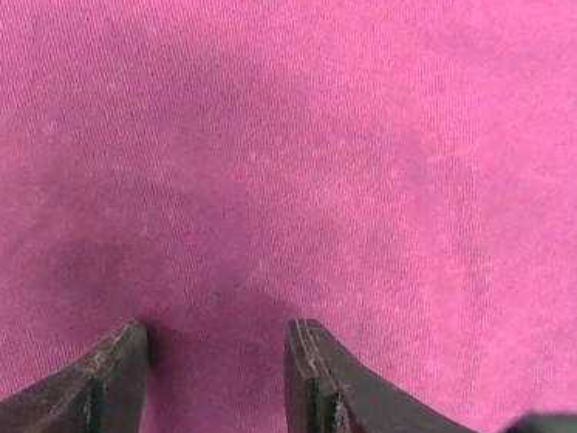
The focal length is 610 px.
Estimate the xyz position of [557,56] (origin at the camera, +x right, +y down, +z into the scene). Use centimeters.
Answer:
(6.8, -4.0, 16.1)

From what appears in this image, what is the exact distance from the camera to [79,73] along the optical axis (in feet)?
0.436

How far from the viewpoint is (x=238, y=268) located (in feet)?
0.489

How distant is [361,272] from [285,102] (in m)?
0.047

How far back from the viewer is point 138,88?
0.137 meters

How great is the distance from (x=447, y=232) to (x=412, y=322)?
0.084 ft

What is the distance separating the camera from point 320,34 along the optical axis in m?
0.145

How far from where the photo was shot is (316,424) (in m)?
0.095

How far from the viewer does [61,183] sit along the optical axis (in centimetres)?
13.5

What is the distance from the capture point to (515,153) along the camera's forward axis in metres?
0.163

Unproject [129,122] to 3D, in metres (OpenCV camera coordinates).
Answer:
(-0.036, -0.021, 0.137)

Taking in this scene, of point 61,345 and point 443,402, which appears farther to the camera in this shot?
point 443,402

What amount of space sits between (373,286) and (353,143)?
0.037 metres

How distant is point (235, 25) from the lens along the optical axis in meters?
0.140

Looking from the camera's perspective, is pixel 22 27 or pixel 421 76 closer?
pixel 22 27

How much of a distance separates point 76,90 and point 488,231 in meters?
0.109

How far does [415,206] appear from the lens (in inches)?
6.23

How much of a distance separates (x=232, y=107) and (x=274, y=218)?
28mm

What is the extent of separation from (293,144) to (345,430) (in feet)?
0.273

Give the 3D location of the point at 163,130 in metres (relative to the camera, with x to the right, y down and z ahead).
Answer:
(-0.029, -0.020, 0.139)
